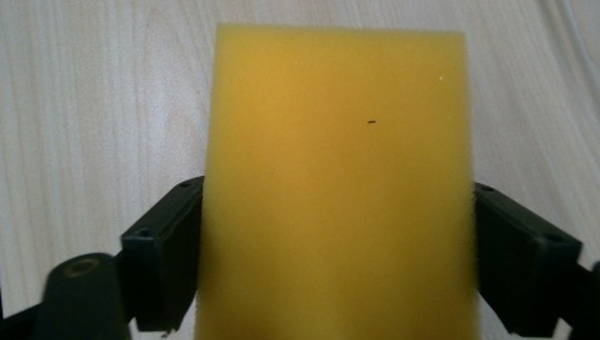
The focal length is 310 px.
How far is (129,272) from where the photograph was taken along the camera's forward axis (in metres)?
0.061

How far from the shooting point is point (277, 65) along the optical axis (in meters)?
0.072

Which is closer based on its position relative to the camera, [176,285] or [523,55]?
[176,285]

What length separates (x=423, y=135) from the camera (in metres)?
0.072

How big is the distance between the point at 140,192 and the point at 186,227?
0.052 metres

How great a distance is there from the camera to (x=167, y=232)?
2.55 inches

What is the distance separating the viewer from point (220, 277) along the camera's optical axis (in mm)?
72

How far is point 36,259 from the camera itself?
0.354 feet

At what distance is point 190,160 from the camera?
114 millimetres

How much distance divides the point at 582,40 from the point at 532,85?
28 millimetres

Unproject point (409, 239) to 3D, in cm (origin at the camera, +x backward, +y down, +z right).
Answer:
(-7.2, 1.6, 2.5)

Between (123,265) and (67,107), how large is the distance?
0.086m

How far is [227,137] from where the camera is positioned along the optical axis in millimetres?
72

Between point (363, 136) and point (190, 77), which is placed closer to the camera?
point (363, 136)

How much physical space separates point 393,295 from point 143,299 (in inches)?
2.13

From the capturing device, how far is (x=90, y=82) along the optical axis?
11.7cm

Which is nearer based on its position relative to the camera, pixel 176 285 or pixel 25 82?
pixel 176 285

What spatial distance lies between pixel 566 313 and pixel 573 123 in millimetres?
89

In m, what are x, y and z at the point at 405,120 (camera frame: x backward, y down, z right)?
(-0.071, -0.011, 0.024)

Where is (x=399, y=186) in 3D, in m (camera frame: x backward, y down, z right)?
(-0.072, 0.004, 0.023)

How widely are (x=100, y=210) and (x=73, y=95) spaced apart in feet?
0.150
